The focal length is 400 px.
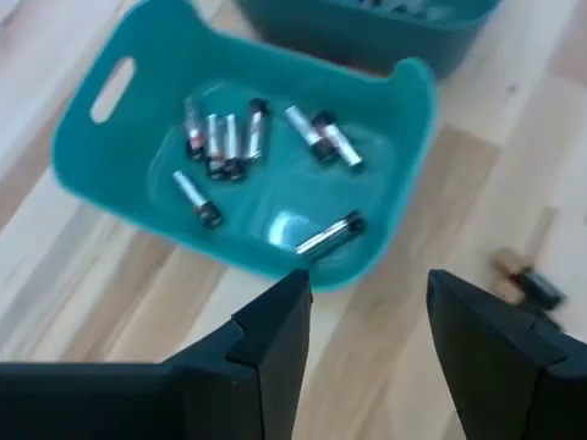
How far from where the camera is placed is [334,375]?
25.9cm

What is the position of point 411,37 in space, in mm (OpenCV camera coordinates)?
(73, -113, 238)

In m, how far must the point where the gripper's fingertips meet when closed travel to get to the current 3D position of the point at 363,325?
0.17

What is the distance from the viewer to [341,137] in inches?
11.26

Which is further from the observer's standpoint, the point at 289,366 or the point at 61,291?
the point at 61,291

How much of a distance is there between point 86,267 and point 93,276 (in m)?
0.01

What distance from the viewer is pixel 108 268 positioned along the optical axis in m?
0.31

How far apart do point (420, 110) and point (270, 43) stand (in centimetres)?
15.2

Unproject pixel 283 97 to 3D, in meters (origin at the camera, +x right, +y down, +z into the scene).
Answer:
(-0.007, -0.094, 0.306)

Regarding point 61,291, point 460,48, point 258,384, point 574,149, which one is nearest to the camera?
point 258,384

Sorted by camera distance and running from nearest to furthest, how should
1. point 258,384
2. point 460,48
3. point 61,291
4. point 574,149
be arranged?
point 258,384
point 460,48
point 574,149
point 61,291

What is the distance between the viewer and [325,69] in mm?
262

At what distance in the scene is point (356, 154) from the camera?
283mm

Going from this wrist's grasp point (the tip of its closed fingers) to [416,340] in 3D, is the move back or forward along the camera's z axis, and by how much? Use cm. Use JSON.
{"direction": "forward", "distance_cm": 14.7}

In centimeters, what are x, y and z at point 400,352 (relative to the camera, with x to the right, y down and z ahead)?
(7.1, 8.8, 25.5)

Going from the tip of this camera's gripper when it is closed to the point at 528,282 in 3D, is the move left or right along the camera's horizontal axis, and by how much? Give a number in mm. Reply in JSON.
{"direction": "right", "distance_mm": 129}

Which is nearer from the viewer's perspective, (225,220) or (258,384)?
(258,384)

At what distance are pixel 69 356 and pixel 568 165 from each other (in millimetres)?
381

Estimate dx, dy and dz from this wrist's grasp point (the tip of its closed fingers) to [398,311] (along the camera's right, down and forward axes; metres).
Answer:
(0.050, 0.042, 0.154)

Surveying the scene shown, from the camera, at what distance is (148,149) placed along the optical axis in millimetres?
308

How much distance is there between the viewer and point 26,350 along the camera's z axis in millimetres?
301

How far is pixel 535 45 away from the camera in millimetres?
292

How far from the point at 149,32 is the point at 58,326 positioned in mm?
217

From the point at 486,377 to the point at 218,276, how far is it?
239mm

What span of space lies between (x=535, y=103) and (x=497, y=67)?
0.132 ft

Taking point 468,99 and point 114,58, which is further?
point 468,99

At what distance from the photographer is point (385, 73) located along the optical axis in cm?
29.0
